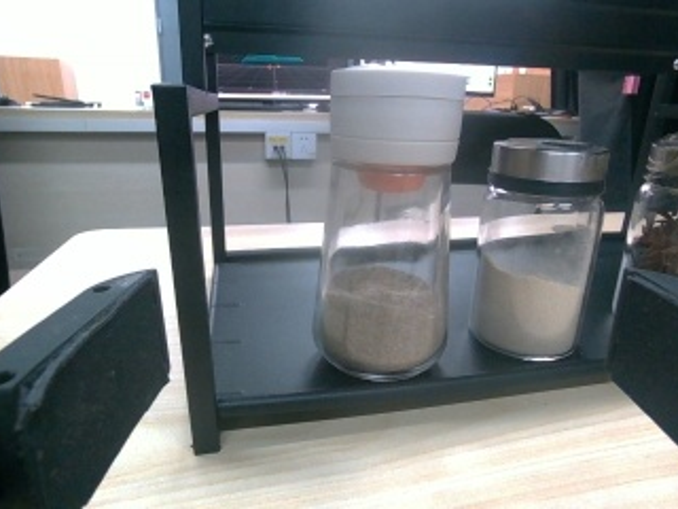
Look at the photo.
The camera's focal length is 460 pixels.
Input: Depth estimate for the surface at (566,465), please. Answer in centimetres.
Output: about 22.2 centimeters
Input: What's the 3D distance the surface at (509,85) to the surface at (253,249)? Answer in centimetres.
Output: about 217.0 centimeters
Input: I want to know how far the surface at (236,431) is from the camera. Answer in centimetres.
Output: about 24.2 centimeters
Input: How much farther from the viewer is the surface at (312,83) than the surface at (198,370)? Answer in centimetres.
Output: about 184.3 centimeters
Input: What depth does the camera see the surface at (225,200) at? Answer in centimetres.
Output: about 174.0 centimeters
